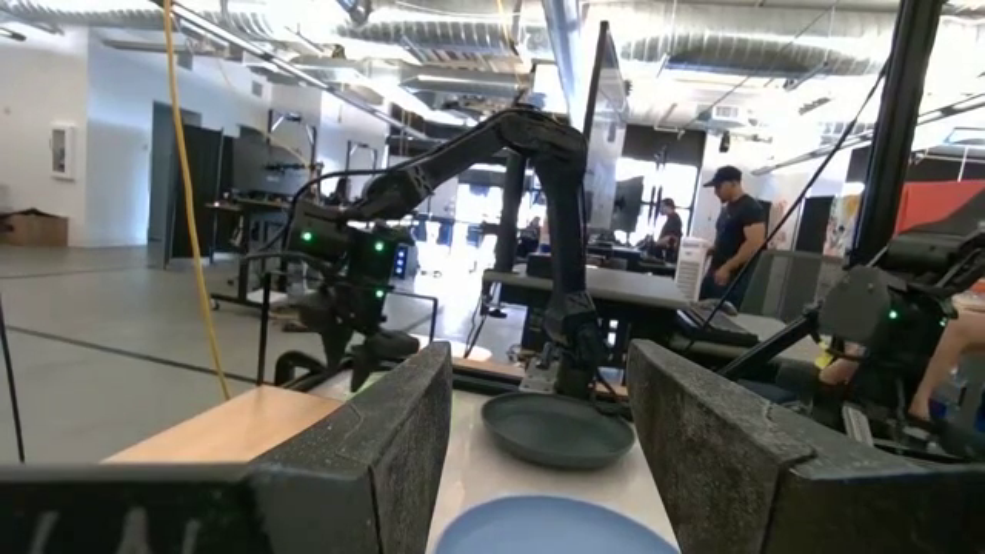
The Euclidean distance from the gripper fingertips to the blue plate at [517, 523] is 14.7 in.
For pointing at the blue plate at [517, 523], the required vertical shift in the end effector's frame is down.
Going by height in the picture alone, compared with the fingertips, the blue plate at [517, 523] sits lower.
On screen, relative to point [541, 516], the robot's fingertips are higher.
